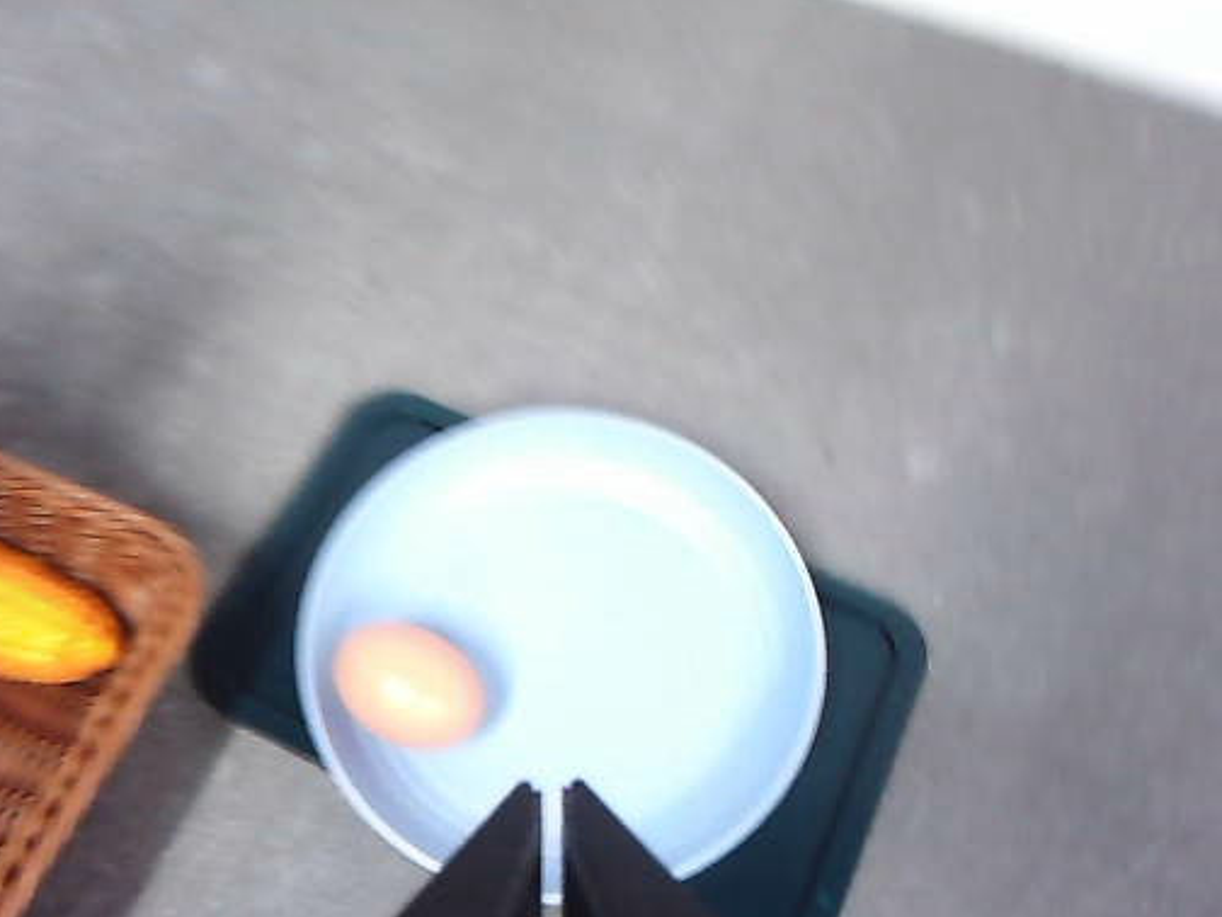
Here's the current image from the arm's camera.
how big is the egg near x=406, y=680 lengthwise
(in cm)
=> 5.9cm
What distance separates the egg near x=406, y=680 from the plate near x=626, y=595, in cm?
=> 10.4cm
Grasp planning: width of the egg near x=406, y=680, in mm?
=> 42mm
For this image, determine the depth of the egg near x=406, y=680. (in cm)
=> 39.5cm
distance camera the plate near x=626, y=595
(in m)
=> 0.449m
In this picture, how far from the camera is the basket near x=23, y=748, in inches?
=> 16.3in
